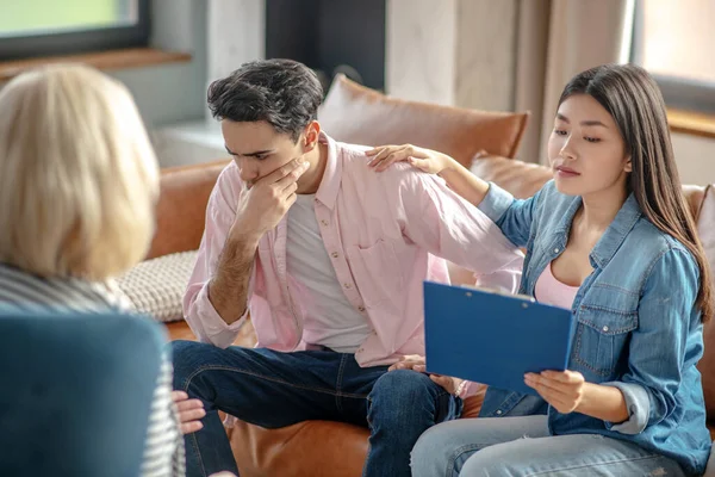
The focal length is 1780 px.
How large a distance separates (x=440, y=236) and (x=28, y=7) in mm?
3697

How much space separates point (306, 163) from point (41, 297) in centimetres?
148

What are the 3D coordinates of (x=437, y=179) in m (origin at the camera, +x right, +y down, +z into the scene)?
(0.16, -0.12, 3.57)

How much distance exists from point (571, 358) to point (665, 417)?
0.20 m

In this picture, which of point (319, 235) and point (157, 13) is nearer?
point (319, 235)

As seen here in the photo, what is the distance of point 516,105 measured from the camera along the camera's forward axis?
6.05m

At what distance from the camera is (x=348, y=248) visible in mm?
3563

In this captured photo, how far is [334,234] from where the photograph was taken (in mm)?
3563

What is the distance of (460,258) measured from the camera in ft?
11.5

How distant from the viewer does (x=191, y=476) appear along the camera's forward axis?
3.34m

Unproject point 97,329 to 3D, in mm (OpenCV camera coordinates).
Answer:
(-250, 88, 1710)

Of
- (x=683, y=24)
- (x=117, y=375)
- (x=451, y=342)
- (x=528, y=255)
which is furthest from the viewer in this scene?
(x=683, y=24)

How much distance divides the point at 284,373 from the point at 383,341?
8.1 inches

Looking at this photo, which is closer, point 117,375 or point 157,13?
point 117,375

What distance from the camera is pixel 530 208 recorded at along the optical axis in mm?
3467

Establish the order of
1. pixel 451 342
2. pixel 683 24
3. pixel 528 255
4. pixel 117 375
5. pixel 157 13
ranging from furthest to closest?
pixel 157 13 → pixel 683 24 → pixel 528 255 → pixel 451 342 → pixel 117 375

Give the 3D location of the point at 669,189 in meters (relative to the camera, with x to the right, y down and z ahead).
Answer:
(0.52, -0.08, 2.96)

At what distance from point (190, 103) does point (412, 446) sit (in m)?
4.44

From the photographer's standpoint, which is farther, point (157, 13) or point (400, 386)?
point (157, 13)

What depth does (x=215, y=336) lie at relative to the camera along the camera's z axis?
3517 mm

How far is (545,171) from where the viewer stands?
4.07m

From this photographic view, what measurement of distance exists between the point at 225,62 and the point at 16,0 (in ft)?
2.75

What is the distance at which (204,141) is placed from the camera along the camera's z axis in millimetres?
6880
